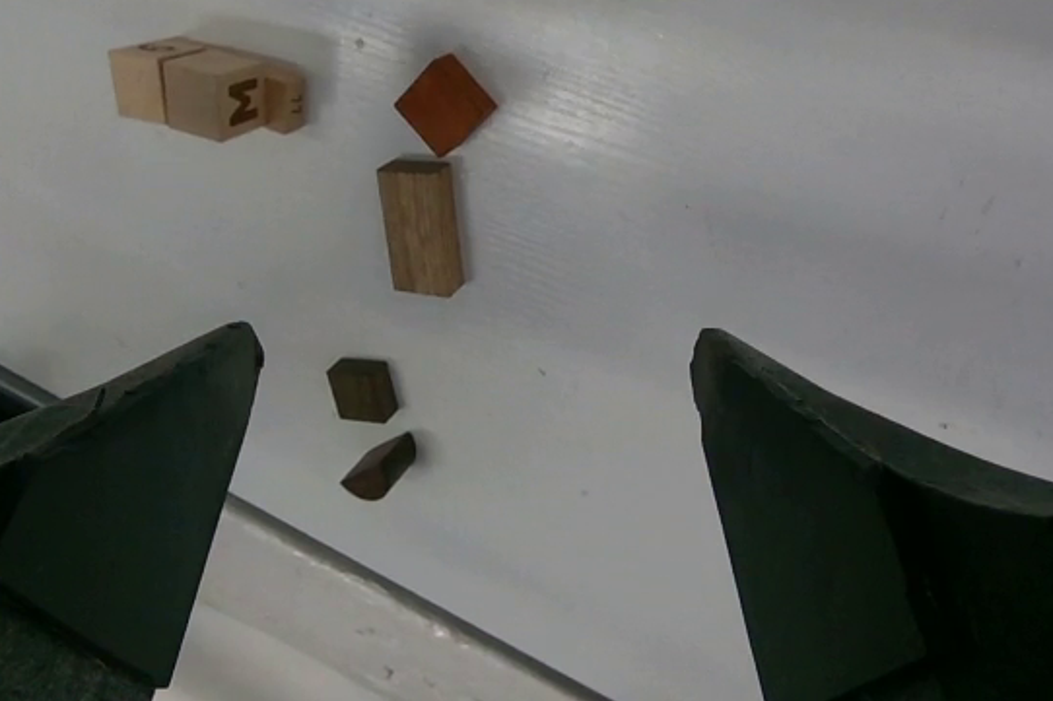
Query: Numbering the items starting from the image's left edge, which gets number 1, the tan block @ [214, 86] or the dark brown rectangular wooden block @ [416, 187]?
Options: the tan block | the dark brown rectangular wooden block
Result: the tan block
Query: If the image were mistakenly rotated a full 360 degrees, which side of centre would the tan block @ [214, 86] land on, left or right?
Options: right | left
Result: left
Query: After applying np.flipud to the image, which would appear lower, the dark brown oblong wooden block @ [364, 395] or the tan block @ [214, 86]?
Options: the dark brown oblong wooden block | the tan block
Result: the tan block
